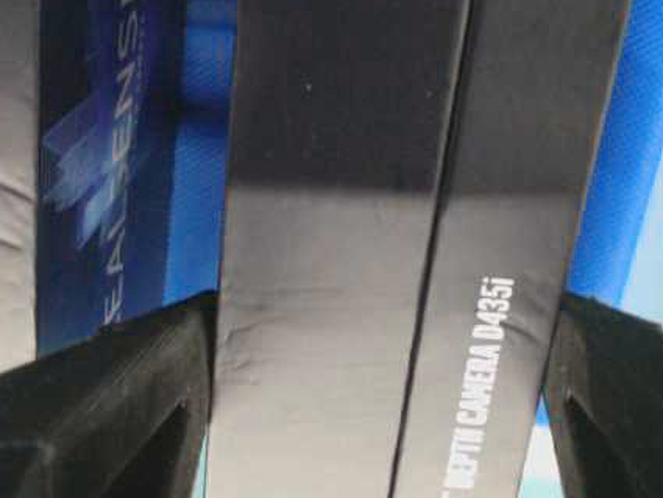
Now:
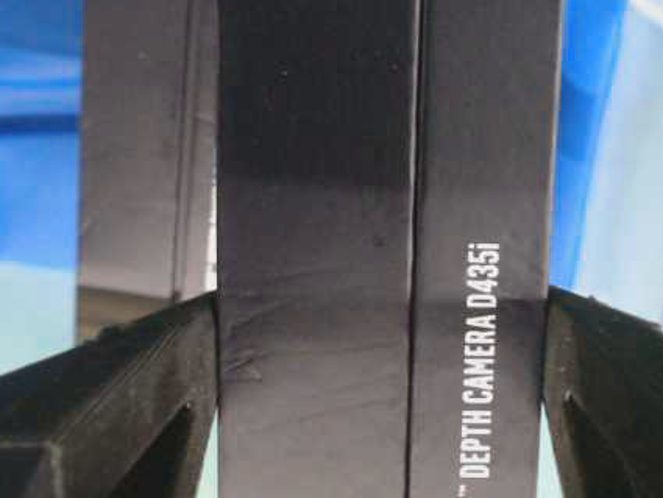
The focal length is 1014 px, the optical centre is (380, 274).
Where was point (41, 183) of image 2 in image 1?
out of view
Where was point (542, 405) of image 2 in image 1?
moved
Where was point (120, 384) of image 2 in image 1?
on the gripper
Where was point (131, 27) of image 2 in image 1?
out of view
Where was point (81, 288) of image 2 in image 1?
out of view
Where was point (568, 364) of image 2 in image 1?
on the gripper
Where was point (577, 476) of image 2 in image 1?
on the gripper
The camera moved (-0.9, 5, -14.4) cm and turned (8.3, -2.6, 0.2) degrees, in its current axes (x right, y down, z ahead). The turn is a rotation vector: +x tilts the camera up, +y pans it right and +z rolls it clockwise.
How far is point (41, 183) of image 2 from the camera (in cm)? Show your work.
In image 1: out of view, so can't triangulate
Depth by eye ≈ 41.1 cm
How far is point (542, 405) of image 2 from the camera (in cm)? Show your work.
In image 1: it moved, so can't triangulate
Depth by eye ≈ 14.5 cm
